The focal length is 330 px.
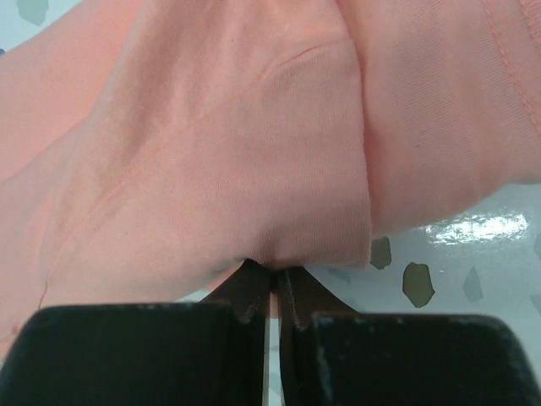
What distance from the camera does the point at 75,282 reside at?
16.9cm

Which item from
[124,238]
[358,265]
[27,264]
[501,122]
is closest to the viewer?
[501,122]

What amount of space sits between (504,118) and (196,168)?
10.8 cm

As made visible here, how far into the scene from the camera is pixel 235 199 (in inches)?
4.91

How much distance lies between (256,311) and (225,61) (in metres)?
0.097

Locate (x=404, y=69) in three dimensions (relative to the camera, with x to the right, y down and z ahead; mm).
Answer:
(42, -45, 108)

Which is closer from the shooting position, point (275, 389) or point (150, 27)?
point (150, 27)

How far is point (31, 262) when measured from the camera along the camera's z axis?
188mm

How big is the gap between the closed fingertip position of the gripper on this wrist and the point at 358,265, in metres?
0.039

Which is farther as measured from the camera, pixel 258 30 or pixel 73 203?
pixel 73 203

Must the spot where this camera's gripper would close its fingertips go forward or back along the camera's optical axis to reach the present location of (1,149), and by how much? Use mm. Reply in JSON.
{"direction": "forward", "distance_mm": 32}

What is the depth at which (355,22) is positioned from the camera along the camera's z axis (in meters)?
0.112

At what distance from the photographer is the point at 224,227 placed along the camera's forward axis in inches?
4.99

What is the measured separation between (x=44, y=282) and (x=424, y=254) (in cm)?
19.8

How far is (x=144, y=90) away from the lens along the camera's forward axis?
134 mm

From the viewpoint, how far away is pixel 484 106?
10.6cm

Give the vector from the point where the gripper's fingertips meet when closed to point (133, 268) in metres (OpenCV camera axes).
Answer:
(-0.064, 0.010, 0.001)

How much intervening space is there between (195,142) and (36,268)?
5.20 inches

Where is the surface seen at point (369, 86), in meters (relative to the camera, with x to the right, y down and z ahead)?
(0.032, -0.042, 0.113)

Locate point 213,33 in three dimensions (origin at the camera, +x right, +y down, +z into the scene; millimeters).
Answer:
(-24, -67, 126)

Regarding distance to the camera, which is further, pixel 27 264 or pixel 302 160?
pixel 27 264

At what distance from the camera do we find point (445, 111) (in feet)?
0.356

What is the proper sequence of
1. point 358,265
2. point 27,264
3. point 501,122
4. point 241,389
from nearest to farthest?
1. point 241,389
2. point 501,122
3. point 358,265
4. point 27,264

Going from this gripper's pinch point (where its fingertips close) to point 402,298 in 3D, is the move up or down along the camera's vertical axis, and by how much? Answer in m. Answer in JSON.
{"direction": "down", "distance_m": 0.021}

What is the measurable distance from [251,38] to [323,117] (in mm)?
40

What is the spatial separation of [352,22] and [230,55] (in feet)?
0.149

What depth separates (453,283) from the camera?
13.4cm
